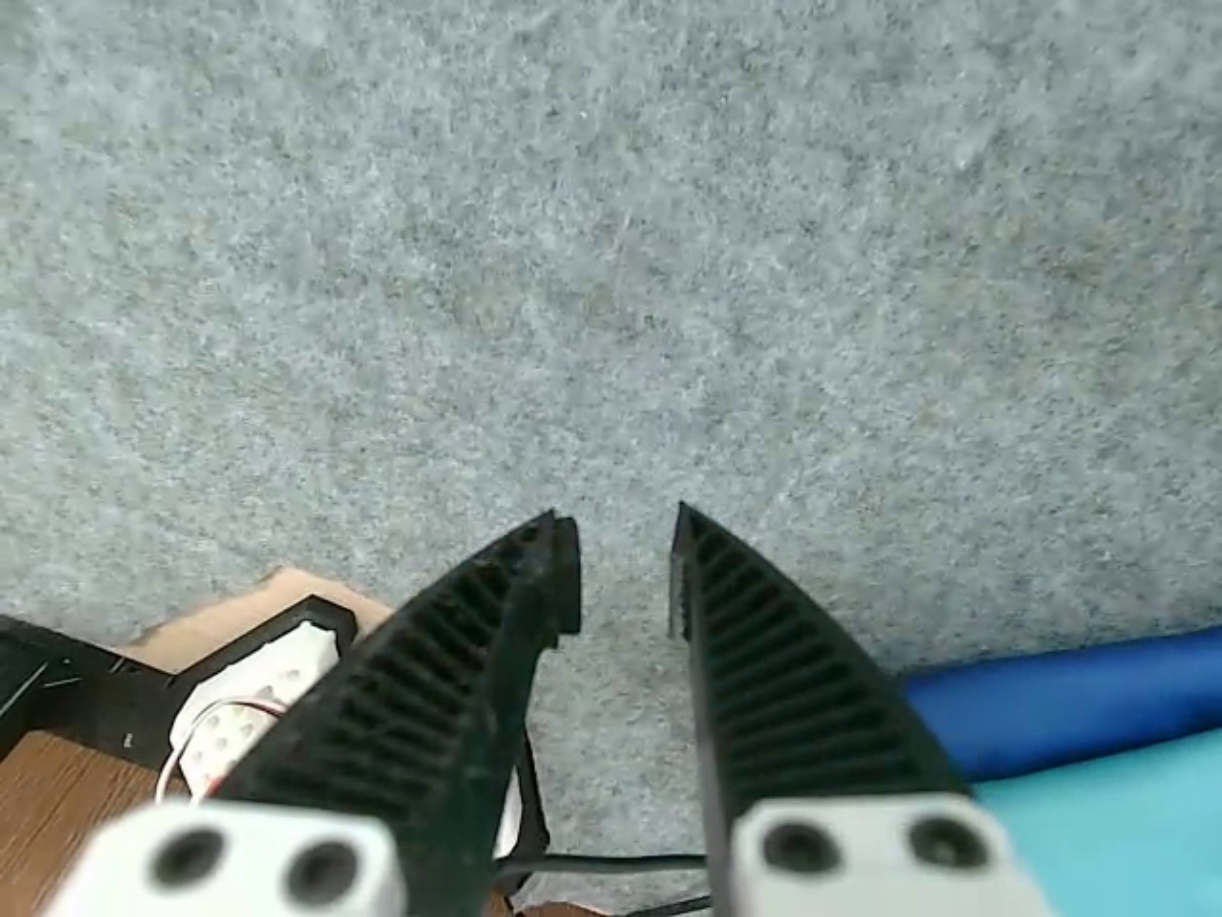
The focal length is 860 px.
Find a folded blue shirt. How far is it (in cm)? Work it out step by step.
Pixel: (1072, 698)
Endpoints: (1061, 653), (1077, 760)
Size in the image = √((1077 - 1061)² + (760 - 653)²) = 108 px
Real size ≈ 3.0 cm
Distance = focal length × real size / size in the image = 860 × 3.0 / 108 = 23.9 cm
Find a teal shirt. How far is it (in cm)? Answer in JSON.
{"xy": [1127, 803], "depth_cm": 22.9}
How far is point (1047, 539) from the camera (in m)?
0.230
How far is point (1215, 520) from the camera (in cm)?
22.4
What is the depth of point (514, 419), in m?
0.222
